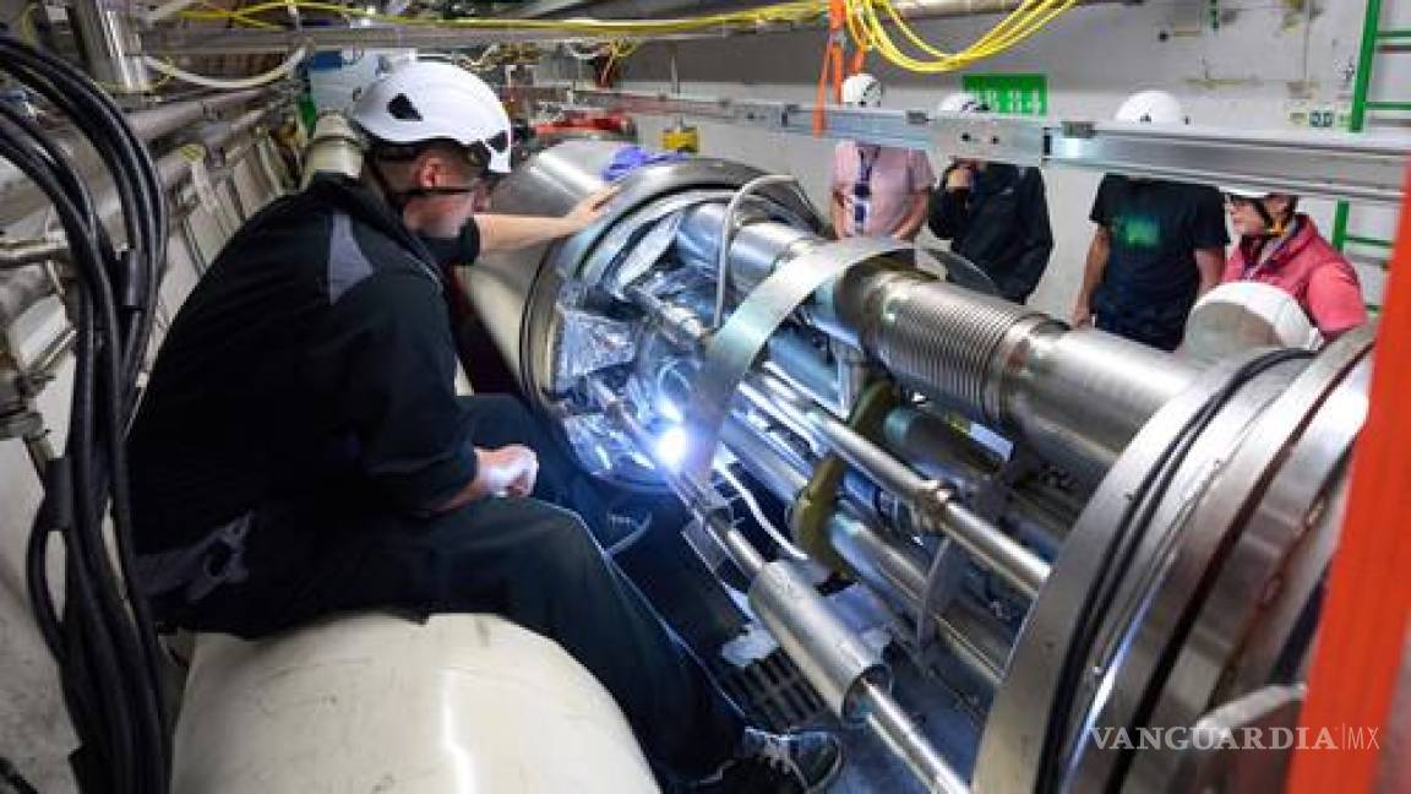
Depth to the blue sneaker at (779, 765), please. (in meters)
2.019 meters

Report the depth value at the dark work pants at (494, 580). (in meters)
1.754 meters

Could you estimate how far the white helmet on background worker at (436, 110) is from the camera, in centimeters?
195.2 centimeters

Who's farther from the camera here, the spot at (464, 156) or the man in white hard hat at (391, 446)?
the spot at (464, 156)

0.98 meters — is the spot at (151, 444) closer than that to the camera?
no

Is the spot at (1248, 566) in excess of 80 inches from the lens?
no

